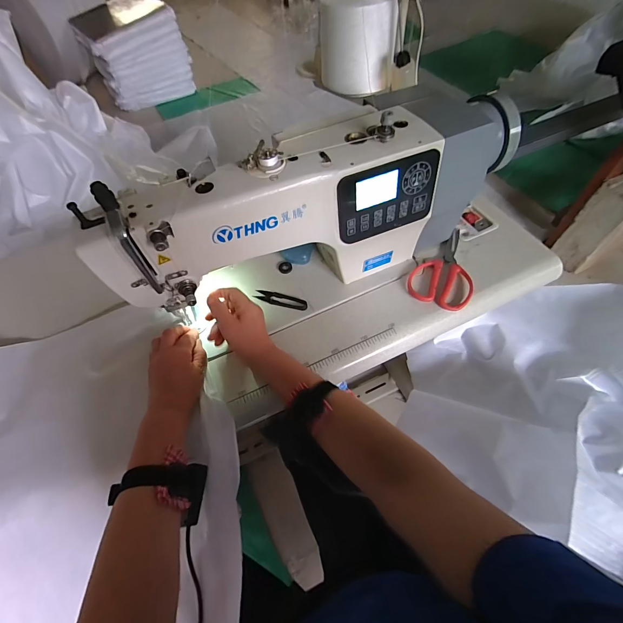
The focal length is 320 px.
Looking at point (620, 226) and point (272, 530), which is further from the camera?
point (620, 226)

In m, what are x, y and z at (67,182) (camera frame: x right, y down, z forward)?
(-0.781, -0.412, 1.035)

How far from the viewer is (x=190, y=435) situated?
435 millimetres

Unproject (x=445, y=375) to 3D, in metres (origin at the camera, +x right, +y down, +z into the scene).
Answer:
(0.324, 0.155, 0.785)

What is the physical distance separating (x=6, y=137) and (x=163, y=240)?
972 millimetres

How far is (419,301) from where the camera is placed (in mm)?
548

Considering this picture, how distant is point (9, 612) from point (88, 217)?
518 mm

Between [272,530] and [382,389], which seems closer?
[272,530]

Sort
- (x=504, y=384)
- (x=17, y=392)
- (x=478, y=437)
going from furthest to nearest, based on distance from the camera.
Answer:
(x=504, y=384), (x=478, y=437), (x=17, y=392)

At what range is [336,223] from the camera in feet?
1.463

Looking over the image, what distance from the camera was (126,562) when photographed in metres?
0.309

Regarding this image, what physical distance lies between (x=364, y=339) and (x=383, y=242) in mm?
163

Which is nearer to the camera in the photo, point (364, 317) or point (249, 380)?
point (249, 380)

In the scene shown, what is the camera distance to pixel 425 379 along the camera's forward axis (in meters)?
0.804

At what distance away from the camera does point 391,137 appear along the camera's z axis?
41.0 centimetres

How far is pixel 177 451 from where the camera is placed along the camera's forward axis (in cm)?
38.9

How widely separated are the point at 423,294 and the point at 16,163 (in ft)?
4.149

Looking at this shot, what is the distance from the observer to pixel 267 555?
1.036m

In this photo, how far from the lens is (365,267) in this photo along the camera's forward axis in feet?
1.844

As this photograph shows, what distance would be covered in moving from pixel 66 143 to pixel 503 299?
128.6cm

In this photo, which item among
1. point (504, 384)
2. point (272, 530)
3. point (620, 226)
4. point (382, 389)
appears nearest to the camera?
point (504, 384)

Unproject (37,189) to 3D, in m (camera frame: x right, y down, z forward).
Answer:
(-0.902, -0.403, 1.066)

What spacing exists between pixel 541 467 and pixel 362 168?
589mm
